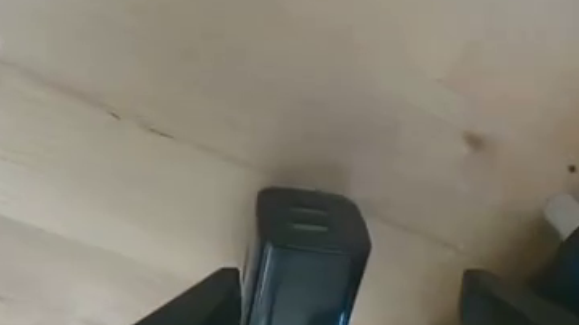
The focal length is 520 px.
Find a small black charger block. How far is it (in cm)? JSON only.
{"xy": [303, 272], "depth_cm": 12.8}
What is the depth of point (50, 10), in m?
0.126
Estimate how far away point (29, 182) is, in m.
0.149
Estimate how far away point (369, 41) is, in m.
0.137
